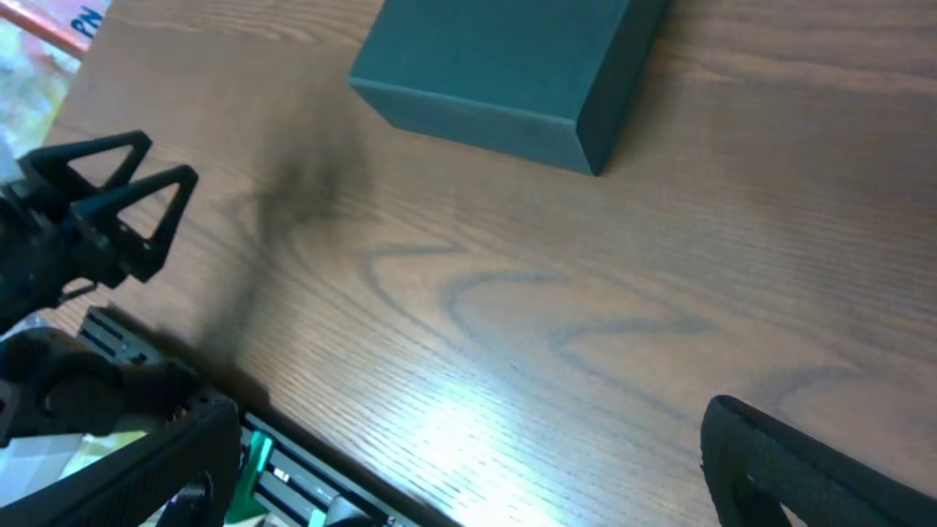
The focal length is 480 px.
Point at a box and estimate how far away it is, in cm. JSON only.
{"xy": [502, 75], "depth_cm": 32.3}
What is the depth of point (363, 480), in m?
0.395
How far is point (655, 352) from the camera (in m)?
0.328
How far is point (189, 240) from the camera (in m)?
0.559
